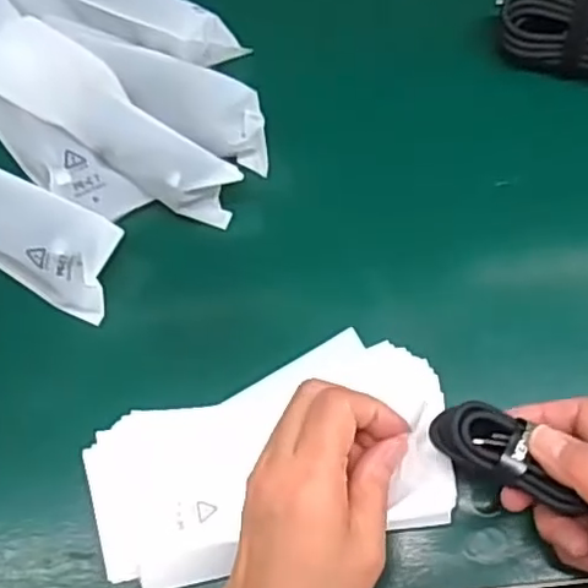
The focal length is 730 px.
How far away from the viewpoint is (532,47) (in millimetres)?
420

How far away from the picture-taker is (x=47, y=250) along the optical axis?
416 millimetres

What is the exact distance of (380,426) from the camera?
32.5 cm

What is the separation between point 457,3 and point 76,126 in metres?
0.236

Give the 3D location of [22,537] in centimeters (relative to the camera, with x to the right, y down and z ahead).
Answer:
(-14.2, 13.2, 39.9)

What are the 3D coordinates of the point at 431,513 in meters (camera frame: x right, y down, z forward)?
(0.066, 0.106, 0.334)

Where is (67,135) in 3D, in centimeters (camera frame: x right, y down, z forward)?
(-11.7, -8.0, 43.2)

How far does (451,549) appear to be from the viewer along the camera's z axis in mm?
350

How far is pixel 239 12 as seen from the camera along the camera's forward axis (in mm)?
477

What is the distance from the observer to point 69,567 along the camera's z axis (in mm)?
388

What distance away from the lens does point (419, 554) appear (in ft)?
1.153

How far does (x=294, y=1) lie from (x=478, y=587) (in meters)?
0.358

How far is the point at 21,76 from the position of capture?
17.22 inches

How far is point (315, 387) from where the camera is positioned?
331 millimetres
